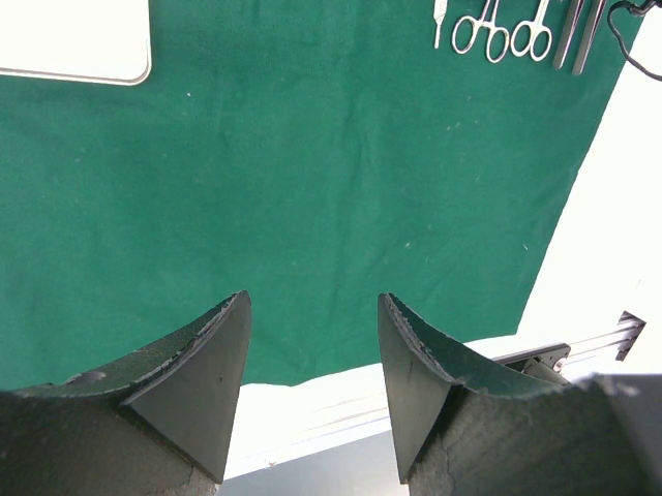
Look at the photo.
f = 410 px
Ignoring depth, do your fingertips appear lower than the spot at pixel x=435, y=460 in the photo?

no

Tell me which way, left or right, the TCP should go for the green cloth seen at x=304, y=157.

left

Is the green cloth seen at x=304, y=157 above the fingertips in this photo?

yes

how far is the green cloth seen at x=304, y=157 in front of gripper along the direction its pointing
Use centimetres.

18.0 cm

